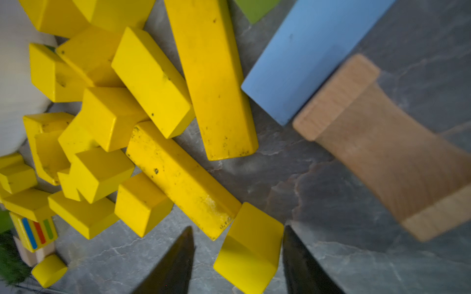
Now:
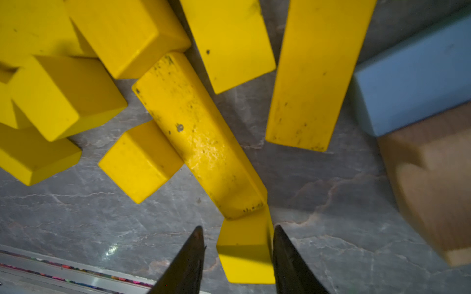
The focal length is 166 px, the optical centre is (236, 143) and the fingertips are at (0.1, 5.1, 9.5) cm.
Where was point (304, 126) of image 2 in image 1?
[225, 139]
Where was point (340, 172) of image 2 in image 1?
[294, 168]
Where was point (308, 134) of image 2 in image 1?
[231, 144]
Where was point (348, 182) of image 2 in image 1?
[306, 176]
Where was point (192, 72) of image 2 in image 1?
[155, 130]
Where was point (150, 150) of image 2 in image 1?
[138, 192]
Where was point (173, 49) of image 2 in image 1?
[139, 121]
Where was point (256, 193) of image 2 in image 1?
[222, 208]
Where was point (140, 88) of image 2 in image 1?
[129, 152]
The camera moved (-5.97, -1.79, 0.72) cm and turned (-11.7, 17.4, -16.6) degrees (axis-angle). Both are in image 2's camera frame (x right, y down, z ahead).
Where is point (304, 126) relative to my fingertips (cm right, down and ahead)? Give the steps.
Match in image 1: (225, 139)
Lens distortion: small
Corrected for the turn = (225, 139) rotated by (11.7, -17.4, 16.6) degrees = (178, 92)
Shift in x = 178 − 304 = -126 px
Pixels from centre = 178 − 236 = -58 px
Depth = (focal length × move right − pixels from centre × move ahead) ÷ shift = (166 × (-5.97) − (-58) × 0.72) ÷ (-126) = (-991.02 − (-41.76)) ÷ (-126) = -949.26 ÷ (-126) = 7.5 cm
Right of the camera = (x − centre x) × depth ÷ focal length = (304 − 236) × 7.5 ÷ 166 = 3.1 cm
Down from the camera = (y − centre y) × depth ÷ focal length = (126 − 143) × 7.5 ÷ 166 = -0.8 cm
From the fingertips = (right, down, depth) − fingertips = (3.1, -0.8, 7.5) − (0.1, 5.1, 9.5) = (3.0, -5.9, -2.0) cm
Would closing now pinch that exact spot? no
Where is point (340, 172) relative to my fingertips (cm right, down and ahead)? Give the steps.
Match in image 1: (294, 168)
Lens distortion: small
Corrected for the turn = (294, 168) rotated by (11.7, -17.4, 16.6) degrees = (237, 141)
Shift in x = 237 − 340 = -103 px
Pixels from centre = 237 − 236 = 1 px
Depth = (focal length × move right − pixels from centre × move ahead) ÷ shift = (166 × (-5.97) − 1 × 0.72) ÷ (-103) = (-991.02 − 0.72) ÷ (-103) = -991.74 ÷ (-103) = 9.6 cm
Right of the camera = (x − centre x) × depth ÷ focal length = (340 − 236) × 9.6 ÷ 166 = 6.0 cm
Down from the camera = (y − centre y) × depth ÷ focal length = (172 − 143) × 9.6 ÷ 166 = 1.7 cm
From the fingertips = (right, down, depth) − fingertips = (6.0, 1.7, 9.6) − (0.1, 5.1, 9.5) = (5.9, -3.4, 0.1) cm
Would closing now pinch that exact spot? no
